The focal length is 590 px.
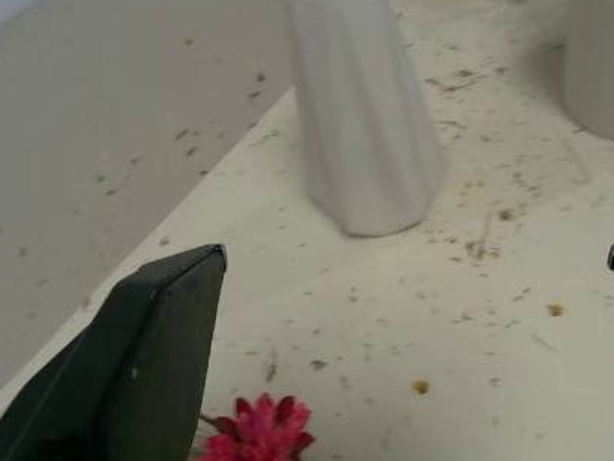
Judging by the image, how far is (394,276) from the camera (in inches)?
12.11

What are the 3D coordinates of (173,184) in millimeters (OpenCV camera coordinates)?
(-86, -30, 393)

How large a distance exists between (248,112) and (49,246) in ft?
0.510

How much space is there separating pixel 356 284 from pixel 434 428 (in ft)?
0.286

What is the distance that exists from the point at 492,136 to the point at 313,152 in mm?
122

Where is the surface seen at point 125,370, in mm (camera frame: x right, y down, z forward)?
(-20, 16, 68)

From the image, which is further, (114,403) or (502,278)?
(502,278)

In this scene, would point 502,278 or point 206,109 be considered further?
point 206,109

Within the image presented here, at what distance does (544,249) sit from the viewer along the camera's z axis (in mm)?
292

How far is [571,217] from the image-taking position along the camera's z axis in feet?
0.986

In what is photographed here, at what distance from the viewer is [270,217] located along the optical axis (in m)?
0.356

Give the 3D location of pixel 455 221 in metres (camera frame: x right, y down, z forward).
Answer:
(0.081, -0.005, 0.320)

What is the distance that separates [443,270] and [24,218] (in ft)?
0.923

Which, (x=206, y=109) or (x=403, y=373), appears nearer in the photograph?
(x=403, y=373)

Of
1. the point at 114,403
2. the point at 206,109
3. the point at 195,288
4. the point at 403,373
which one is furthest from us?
the point at 206,109

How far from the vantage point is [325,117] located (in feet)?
0.902

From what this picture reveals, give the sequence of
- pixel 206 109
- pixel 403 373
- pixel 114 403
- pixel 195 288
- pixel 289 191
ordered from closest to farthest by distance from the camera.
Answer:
pixel 114 403 → pixel 195 288 → pixel 403 373 → pixel 289 191 → pixel 206 109

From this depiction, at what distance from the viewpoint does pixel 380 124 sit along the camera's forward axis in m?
0.273

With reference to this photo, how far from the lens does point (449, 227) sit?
319mm

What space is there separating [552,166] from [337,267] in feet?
0.444

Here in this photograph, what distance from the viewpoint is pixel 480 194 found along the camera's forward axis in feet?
1.073

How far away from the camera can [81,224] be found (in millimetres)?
393

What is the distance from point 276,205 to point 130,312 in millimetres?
285
